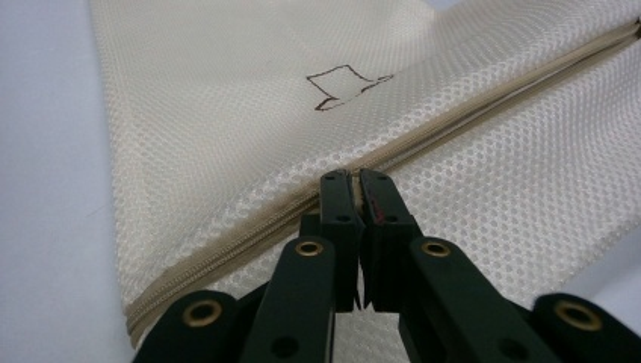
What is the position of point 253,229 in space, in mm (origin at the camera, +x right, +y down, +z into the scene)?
(-21, 15, 102)

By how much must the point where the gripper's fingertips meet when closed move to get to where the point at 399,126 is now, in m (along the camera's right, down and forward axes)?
(0.020, -0.029, 0.011)

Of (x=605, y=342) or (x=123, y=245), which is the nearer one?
(x=605, y=342)

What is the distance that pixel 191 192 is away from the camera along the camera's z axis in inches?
5.66

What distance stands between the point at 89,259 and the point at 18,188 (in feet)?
0.181

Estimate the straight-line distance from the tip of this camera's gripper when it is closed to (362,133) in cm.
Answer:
2.9

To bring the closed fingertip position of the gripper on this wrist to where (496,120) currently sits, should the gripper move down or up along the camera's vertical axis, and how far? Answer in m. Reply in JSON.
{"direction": "up", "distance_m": 0.033}

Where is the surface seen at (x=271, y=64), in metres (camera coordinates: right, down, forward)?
(-0.035, -0.083, 0.231)

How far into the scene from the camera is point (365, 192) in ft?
0.306

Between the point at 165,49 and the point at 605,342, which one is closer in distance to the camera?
the point at 605,342

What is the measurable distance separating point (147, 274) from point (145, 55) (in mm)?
186

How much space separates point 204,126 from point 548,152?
0.550 feet

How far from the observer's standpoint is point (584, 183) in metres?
0.136

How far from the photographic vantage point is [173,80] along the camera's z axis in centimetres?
20.9

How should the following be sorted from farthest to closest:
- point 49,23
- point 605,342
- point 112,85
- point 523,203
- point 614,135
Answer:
point 49,23 → point 112,85 → point 614,135 → point 523,203 → point 605,342

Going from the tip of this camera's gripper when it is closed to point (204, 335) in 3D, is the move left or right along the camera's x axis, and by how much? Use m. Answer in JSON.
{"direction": "left", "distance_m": 0.028}

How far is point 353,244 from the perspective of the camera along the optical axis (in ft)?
0.254

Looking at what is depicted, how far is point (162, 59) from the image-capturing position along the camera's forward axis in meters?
0.223

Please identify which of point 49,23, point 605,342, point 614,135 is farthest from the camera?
point 49,23

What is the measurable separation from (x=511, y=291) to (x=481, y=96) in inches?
3.22

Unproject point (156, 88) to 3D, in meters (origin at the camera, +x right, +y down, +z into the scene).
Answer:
(-0.102, -0.058, 0.202)

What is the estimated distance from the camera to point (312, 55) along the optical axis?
24.7cm

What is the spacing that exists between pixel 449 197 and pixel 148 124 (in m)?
0.159

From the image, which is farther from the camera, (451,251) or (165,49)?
(165,49)

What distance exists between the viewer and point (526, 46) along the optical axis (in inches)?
6.17

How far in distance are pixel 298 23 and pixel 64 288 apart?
0.814 ft

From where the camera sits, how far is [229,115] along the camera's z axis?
19.2 centimetres
